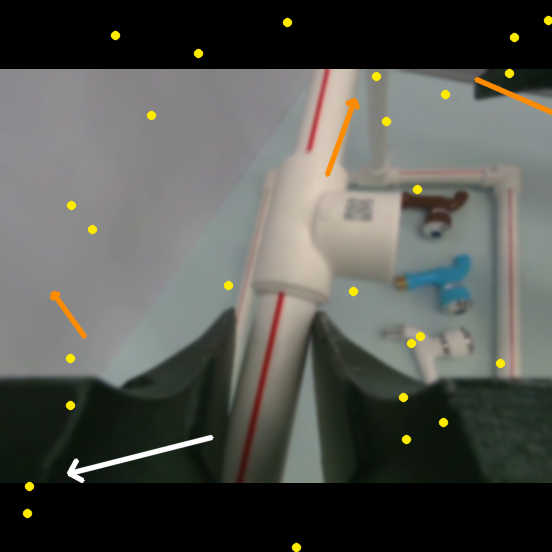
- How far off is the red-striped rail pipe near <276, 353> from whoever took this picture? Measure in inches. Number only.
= 4.9
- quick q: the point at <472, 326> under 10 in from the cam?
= no
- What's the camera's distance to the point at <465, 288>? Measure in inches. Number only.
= 18.0
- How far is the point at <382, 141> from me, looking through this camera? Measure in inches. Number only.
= 19.1
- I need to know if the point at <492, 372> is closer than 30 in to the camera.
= yes
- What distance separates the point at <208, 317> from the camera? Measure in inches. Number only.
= 23.0
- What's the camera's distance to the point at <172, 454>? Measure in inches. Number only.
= 2.4
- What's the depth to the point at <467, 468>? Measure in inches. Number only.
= 1.3
